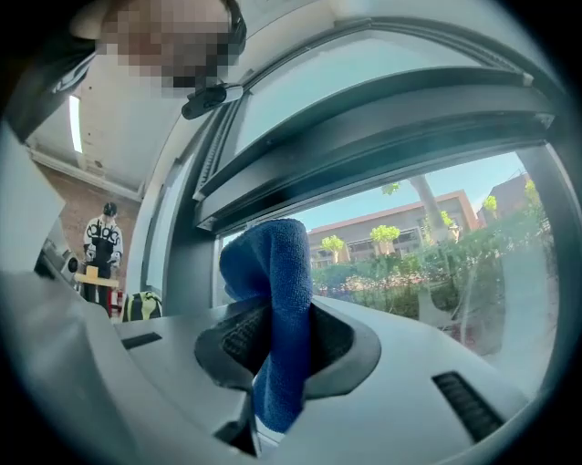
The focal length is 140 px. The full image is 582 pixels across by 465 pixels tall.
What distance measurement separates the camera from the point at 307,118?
0.531 ft

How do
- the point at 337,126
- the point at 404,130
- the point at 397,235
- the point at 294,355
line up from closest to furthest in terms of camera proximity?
the point at 294,355 < the point at 404,130 < the point at 337,126 < the point at 397,235

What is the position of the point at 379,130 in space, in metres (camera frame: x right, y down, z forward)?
(0.097, -0.110, 0.113)

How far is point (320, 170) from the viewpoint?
0.189 meters

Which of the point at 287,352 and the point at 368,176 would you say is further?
the point at 368,176

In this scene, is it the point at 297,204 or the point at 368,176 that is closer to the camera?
the point at 368,176

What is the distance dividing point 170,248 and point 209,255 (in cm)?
10.5

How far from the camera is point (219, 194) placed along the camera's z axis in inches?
10.43

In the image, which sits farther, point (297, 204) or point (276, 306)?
point (297, 204)

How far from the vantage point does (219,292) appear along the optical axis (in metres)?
0.334

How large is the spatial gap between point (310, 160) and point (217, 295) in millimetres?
384

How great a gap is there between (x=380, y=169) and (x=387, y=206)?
6.5 cm

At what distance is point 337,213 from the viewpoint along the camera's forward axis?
23.4 centimetres

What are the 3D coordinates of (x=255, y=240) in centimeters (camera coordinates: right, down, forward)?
(-2.8, 0.6, 10.6)

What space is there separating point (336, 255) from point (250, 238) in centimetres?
17.3

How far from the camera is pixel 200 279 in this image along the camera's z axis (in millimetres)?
310

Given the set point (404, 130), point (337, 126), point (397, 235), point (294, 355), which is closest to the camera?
point (294, 355)

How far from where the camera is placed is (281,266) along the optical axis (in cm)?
9.2

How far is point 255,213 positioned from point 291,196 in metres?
0.091

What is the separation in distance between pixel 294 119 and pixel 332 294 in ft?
0.953

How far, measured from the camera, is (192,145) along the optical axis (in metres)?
1.408

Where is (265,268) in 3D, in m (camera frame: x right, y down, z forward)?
(-0.019, 0.028, 0.104)

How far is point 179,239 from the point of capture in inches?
11.27
